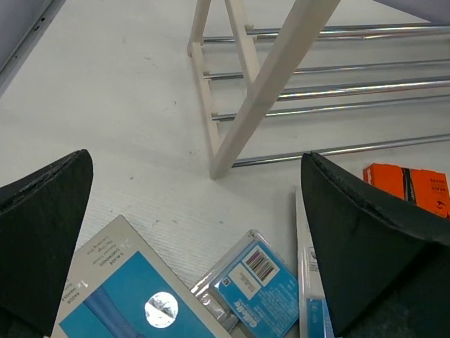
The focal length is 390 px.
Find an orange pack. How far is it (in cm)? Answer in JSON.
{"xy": [423, 188], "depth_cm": 47.3}
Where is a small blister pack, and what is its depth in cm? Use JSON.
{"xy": [249, 289], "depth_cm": 39.2}
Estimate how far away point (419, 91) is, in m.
0.574
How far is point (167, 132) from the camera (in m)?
0.477
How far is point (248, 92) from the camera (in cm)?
30.6
